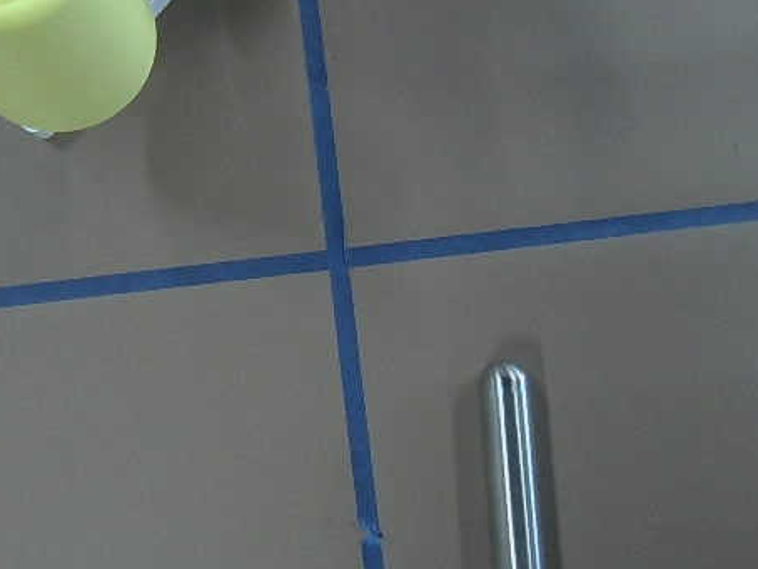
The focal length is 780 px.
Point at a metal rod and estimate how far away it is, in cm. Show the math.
Position in the image: (508, 391)
Edge pixels: (494, 535), (542, 532)
Size in the image = √((542 − 494)² + (535 − 532)²) = 48 px
Real size ≈ 2.3 cm
Depth = focal length × real size ÷ size in the image = 780 × 2.3 ÷ 48 = 37.4 cm
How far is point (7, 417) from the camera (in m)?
0.375
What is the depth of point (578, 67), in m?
0.387
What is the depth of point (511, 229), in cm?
38.4
